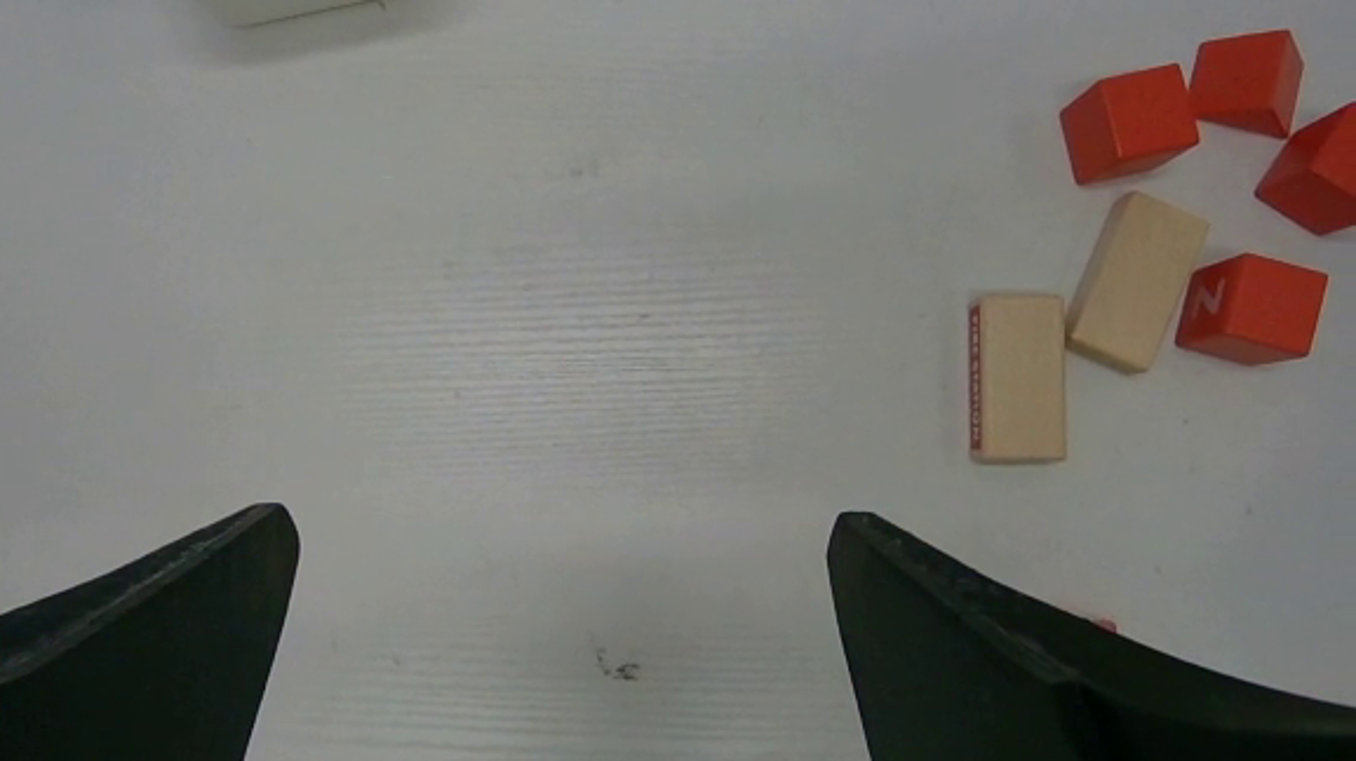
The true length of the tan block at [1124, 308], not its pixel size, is 6 cm.
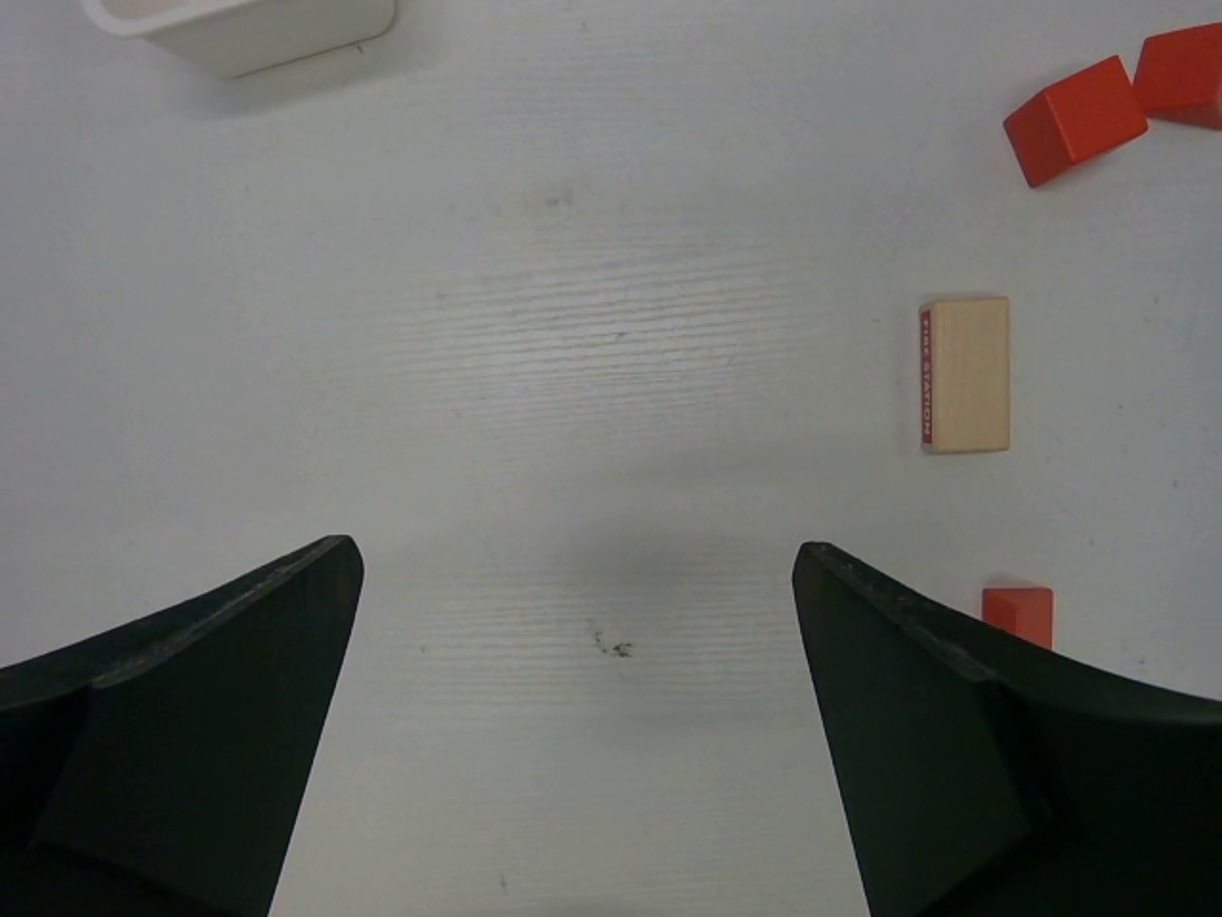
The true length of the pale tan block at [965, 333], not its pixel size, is 6 cm.
